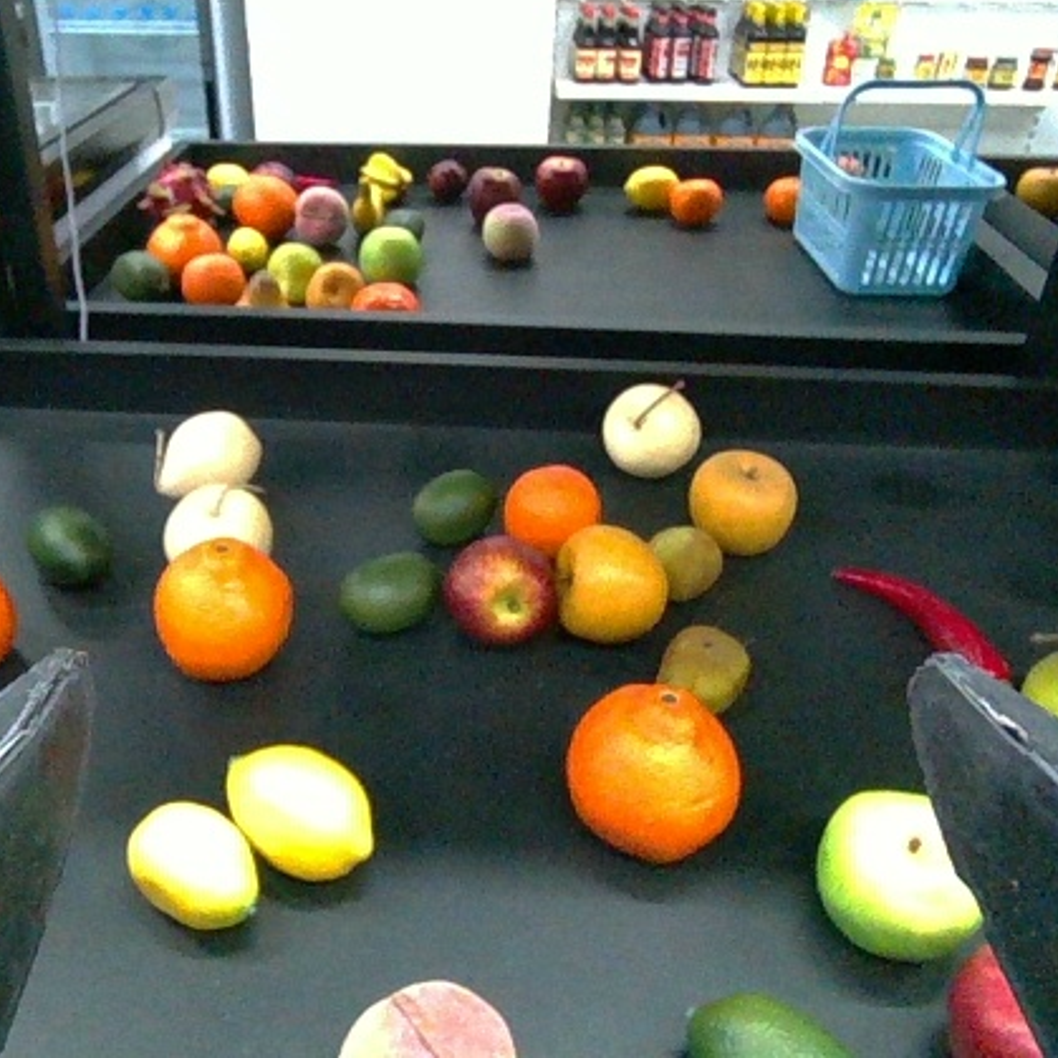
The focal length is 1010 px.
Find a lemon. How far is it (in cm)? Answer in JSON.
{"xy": [304, 809], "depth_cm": 56.5}
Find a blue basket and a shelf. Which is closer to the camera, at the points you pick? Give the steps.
Blue basket: at (895, 208), depth: about 132.6 cm
Shelf: at (453, 718), depth: about 68.3 cm
Compare the depths: 68.3 < 132.6
Answer: shelf
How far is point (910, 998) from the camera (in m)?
0.510
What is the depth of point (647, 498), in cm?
92.5
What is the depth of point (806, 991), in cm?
51.4
